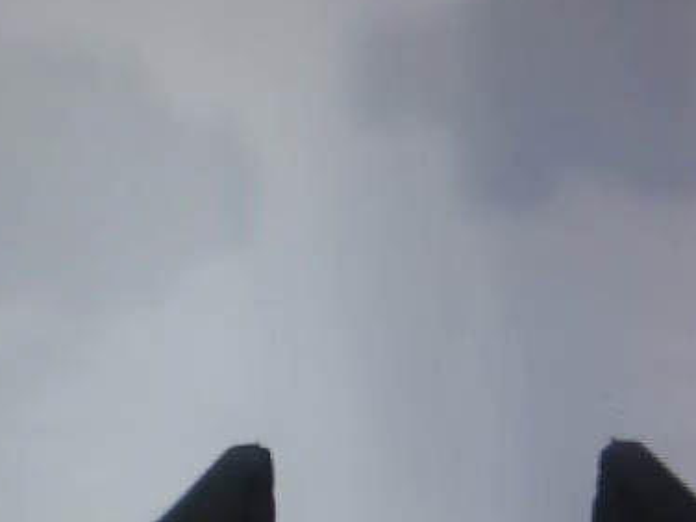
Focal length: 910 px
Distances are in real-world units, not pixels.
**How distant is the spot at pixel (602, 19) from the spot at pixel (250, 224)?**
Approximately 102 mm.

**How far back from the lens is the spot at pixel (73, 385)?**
Approximately 237 mm.

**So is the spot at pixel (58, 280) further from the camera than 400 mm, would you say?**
No.

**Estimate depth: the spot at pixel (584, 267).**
Approximately 231 mm.

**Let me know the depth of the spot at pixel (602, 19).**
Approximately 224 mm.

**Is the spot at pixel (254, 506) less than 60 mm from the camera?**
No.

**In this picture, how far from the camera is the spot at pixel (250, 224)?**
Approximately 232 mm.

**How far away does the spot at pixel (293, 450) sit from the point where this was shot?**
Approximately 239 mm.

